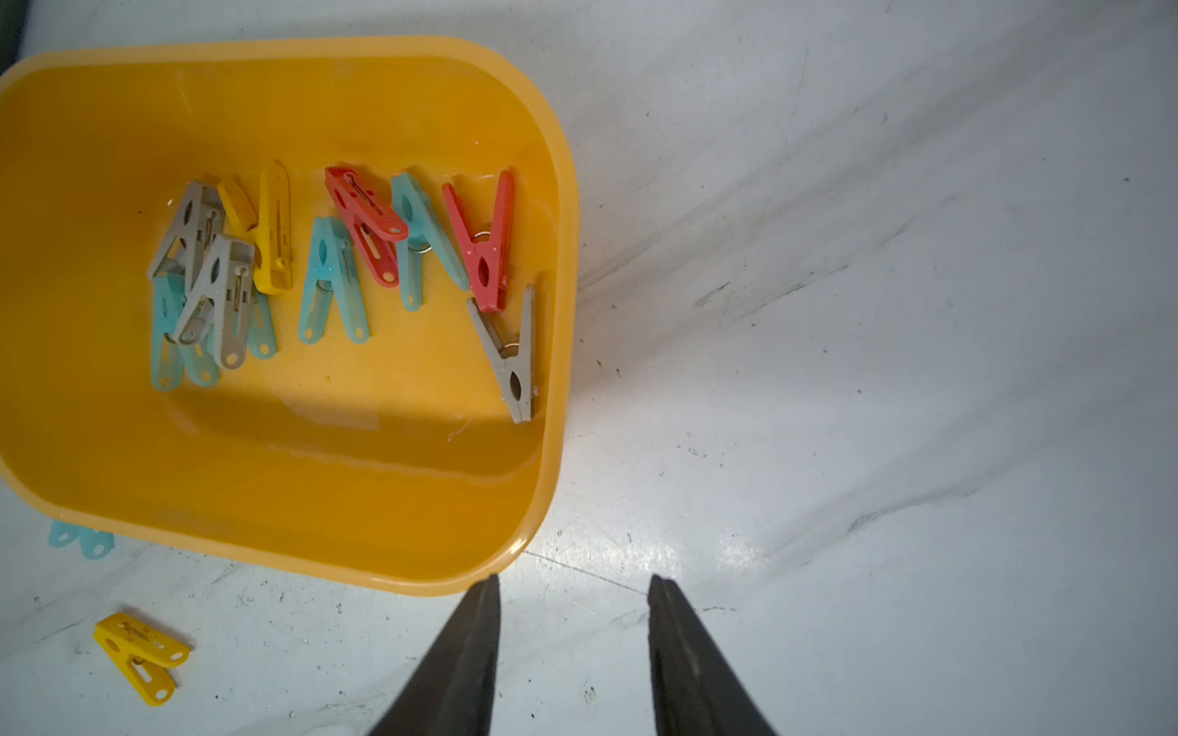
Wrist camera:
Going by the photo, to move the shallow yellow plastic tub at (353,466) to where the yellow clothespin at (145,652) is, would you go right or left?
Left.

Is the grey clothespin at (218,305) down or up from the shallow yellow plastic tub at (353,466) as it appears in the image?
Up.

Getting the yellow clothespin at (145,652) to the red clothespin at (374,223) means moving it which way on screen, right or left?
Right.

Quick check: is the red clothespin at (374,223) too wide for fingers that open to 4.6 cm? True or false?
False.

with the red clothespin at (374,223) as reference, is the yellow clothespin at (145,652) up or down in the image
Down.

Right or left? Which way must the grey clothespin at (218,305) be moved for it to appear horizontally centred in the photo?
Right.

